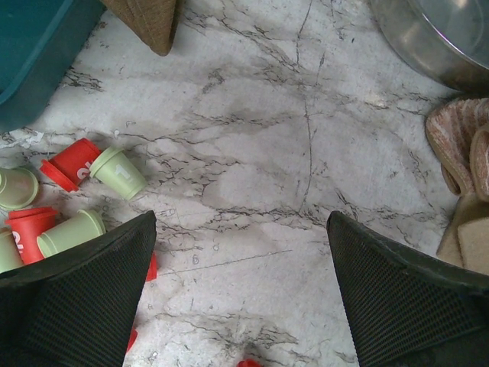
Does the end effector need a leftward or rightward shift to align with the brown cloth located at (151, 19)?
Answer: left
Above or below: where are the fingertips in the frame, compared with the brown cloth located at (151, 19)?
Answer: below
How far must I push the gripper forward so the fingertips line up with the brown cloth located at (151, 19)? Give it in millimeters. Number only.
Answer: 196
